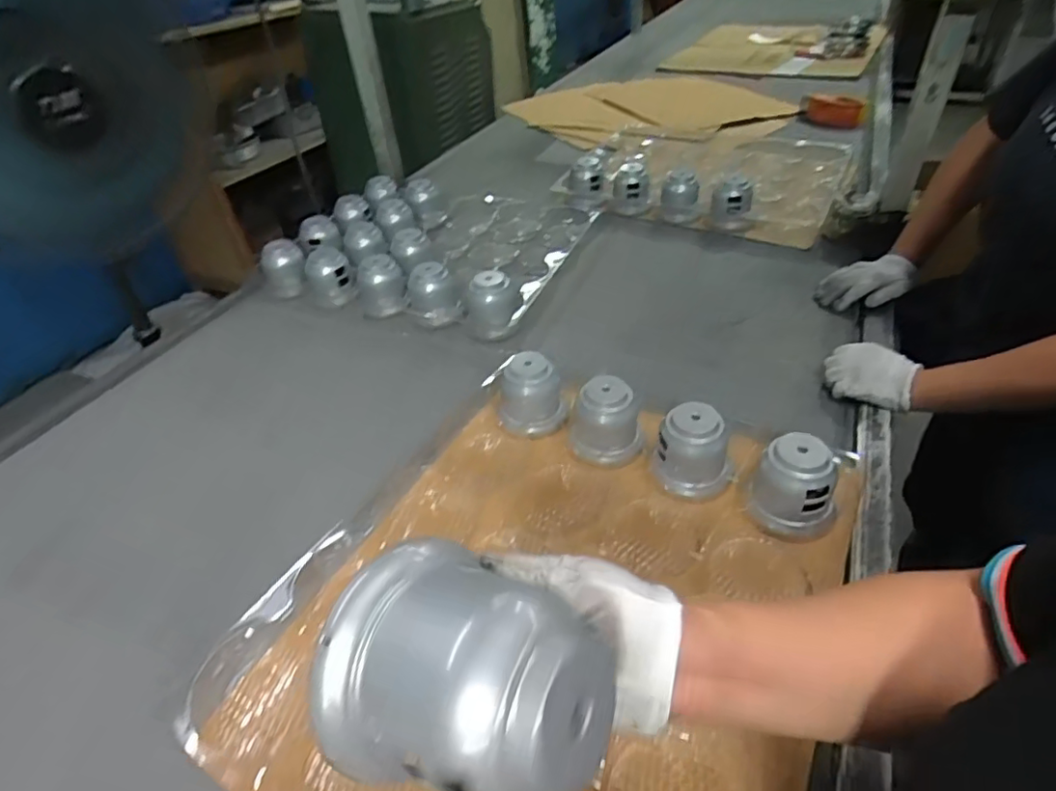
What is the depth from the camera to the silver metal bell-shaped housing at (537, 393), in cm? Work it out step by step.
Edge pixels: (532, 350), (532, 436)
Physical span across the line of sight ≈ 10.7 cm
Span in pixels = 436 - 350 = 86 px
Focal length ≈ 580 px
Distance from the camera = focal length · physical span / span in pixels = 580 · 10.7 / 86 = 72.2 cm
